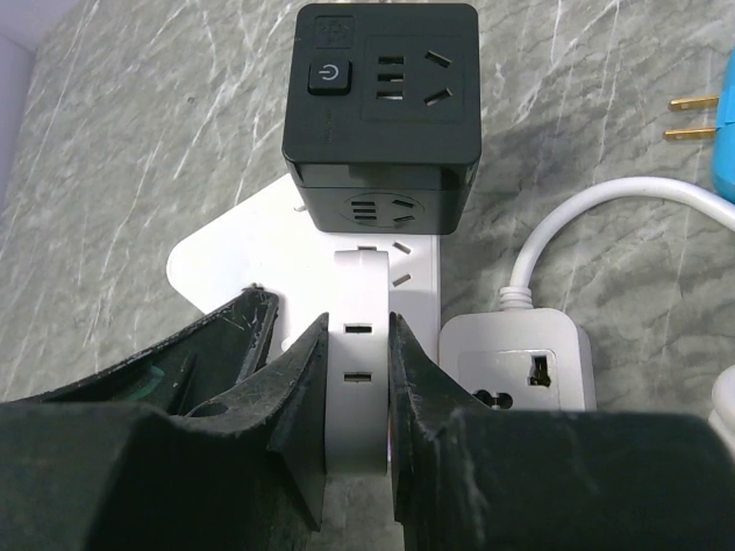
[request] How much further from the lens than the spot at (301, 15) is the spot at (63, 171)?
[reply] 31.5 centimetres
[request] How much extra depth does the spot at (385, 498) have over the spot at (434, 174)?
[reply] 6.5 centimetres
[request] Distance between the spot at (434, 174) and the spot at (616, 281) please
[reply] 8.9 centimetres
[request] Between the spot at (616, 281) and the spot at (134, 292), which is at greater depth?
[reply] the spot at (134, 292)
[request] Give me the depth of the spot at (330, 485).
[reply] 21.4 centimetres
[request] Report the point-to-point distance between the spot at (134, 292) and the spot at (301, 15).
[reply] 26.4 centimetres
